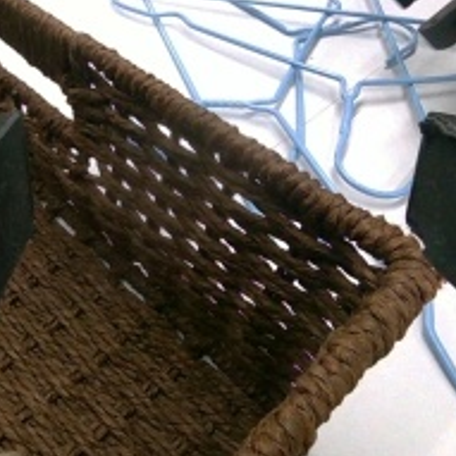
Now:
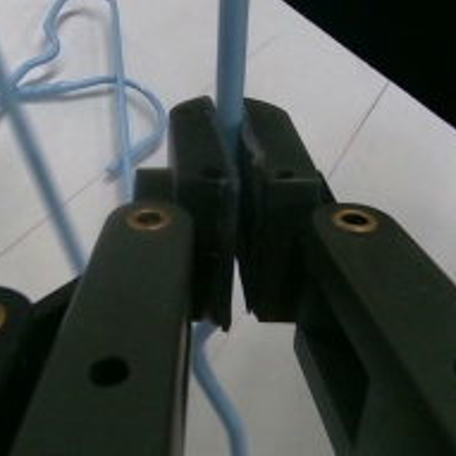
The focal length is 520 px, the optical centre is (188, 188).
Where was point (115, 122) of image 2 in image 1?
[384, 41]
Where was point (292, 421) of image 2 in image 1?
out of view
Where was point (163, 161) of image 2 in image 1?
[421, 56]
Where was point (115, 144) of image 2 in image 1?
[387, 50]
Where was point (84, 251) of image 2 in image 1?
[382, 98]
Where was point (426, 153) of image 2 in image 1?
out of view
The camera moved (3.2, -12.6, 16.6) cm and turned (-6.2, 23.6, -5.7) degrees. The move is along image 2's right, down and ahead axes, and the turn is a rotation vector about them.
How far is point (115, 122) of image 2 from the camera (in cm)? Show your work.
In image 1: (384, 41)
Lens distortion: small
Corrected for the turn = (384, 41) rotated by (6.2, -23.6, 5.7) degrees = (180, 0)
Parallax in y = 0 - 122 = -122 px
Pixels from centre = 0 - 188 = -188 px
Depth = (focal length · move down - pixels from centre · move ahead) / parallax = (520 · (-12.6) - (-188) · 16.6) / (-122) = (-6552 - (-3120.8)) / (-122) = -3431.2 / (-122) = 28.1 cm
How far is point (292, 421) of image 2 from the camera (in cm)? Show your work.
In image 1: out of view, so can't triangulate
Estimated depth ≈ 21.3 cm
